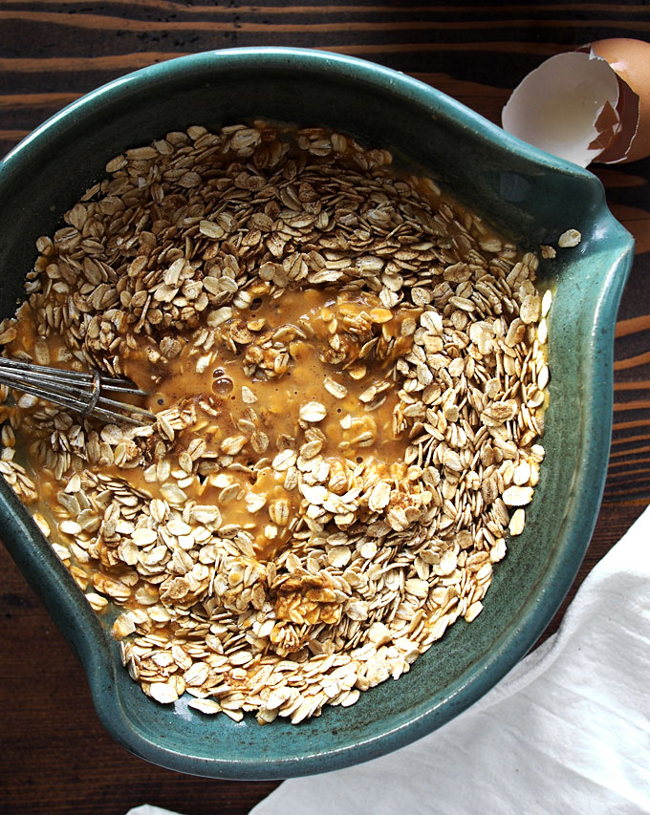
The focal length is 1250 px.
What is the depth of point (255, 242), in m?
0.442
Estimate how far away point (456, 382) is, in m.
0.438
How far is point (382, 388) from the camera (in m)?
0.446
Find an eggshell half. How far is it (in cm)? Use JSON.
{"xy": [564, 105], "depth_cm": 47.1}
